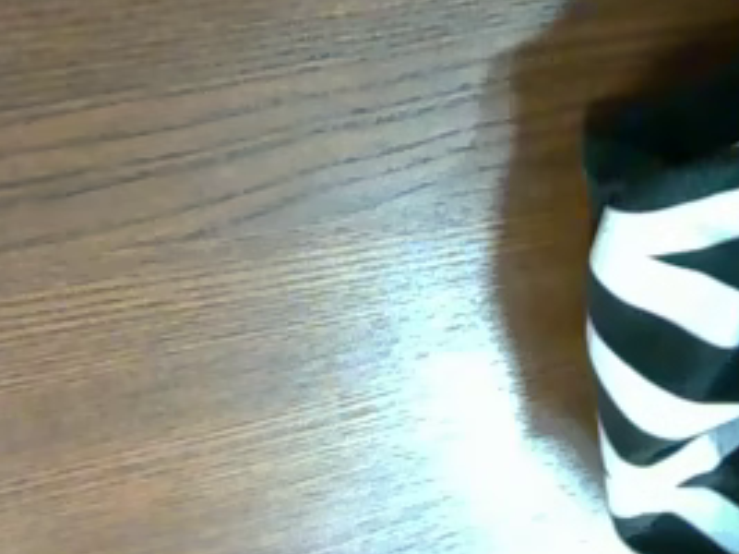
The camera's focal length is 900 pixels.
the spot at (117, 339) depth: 8.2 in
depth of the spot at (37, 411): 8.2 in
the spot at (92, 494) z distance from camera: 8.9 in
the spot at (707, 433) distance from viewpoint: 9.2 in
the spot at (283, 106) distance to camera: 7.7 in
